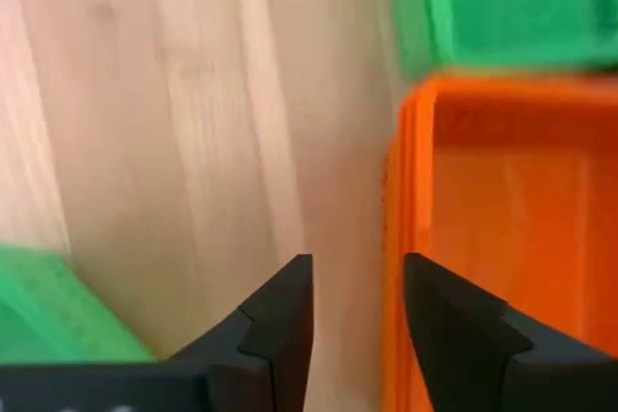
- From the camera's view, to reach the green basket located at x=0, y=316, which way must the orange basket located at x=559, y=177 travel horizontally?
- left
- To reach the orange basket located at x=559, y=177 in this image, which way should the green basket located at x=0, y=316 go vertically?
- up
